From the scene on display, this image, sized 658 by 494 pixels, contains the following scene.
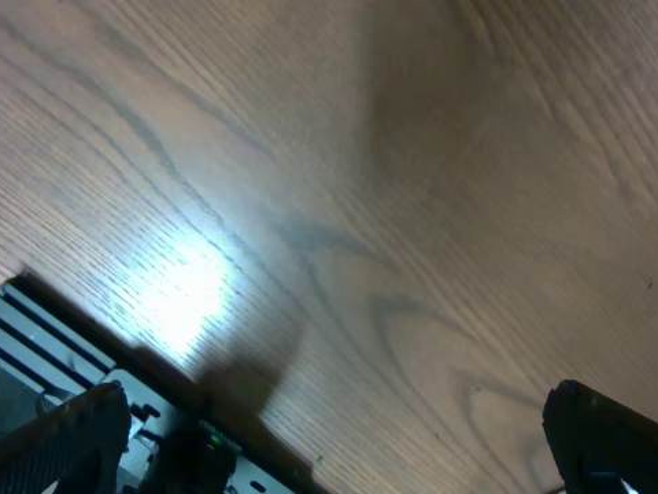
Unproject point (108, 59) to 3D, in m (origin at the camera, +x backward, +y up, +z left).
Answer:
(-0.339, 0.142, 0.167)

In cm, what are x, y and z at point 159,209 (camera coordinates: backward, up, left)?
(-36.1, 3.0, 13.6)

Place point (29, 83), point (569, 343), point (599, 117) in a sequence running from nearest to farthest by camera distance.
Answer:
point (29, 83), point (599, 117), point (569, 343)

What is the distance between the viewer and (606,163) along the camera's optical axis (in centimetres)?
38.1

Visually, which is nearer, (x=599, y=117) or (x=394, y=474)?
(x=599, y=117)

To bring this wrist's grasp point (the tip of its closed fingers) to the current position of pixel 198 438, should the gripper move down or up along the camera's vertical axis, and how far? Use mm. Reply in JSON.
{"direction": "down", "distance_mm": 122}

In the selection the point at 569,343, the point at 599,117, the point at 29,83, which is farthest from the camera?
the point at 569,343

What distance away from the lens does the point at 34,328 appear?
0.352 m

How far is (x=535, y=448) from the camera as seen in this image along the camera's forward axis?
42.5cm

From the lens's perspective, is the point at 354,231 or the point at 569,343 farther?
the point at 569,343

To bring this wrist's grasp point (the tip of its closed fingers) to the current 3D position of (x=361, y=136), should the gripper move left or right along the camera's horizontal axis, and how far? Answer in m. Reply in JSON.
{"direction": "right", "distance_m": 0.025}

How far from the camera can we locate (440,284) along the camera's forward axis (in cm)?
39.0

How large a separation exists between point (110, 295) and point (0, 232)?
9.6 cm

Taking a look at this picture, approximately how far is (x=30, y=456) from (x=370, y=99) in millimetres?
337

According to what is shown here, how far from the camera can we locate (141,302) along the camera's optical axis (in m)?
0.373

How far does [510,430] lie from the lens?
42.0cm

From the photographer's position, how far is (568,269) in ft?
1.299

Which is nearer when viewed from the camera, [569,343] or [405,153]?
[405,153]

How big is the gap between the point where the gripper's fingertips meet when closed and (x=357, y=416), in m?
0.335

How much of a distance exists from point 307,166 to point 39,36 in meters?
0.221

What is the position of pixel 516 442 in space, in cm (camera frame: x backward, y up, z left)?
(-42.3, -18.9, -18.1)

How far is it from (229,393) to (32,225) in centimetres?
21.1

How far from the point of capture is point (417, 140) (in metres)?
0.366

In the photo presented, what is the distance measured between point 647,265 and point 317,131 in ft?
1.069

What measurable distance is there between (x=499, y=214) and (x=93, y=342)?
354mm

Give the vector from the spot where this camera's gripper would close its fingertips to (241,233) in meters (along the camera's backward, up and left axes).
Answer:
(-0.274, 0.045, 0.073)

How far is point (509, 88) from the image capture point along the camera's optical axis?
1.194 feet
